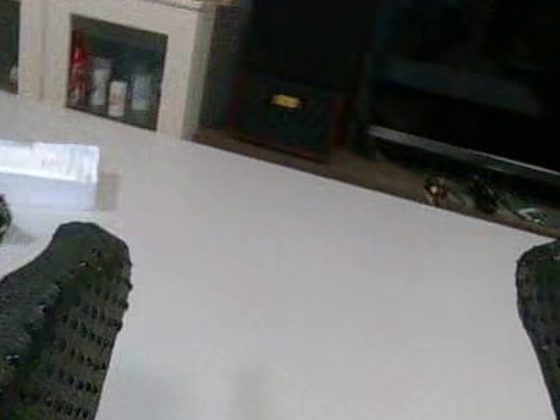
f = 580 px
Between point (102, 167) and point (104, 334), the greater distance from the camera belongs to point (102, 167).
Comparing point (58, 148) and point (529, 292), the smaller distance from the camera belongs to point (529, 292).
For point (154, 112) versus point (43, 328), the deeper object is point (154, 112).
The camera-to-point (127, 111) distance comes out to 142.0 cm.
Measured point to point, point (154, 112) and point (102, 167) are 71.9 cm apart.
